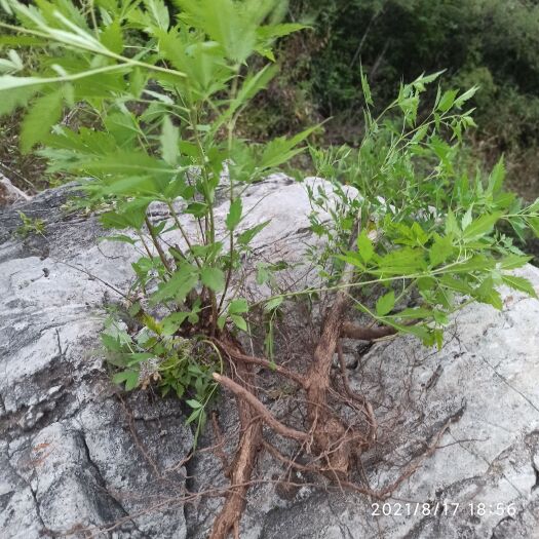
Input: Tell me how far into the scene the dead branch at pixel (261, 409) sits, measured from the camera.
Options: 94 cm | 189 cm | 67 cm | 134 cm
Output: 94 cm
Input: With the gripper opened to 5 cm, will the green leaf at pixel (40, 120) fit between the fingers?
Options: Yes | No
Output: Yes
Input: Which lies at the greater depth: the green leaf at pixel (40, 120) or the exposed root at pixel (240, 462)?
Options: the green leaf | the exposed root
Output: the exposed root
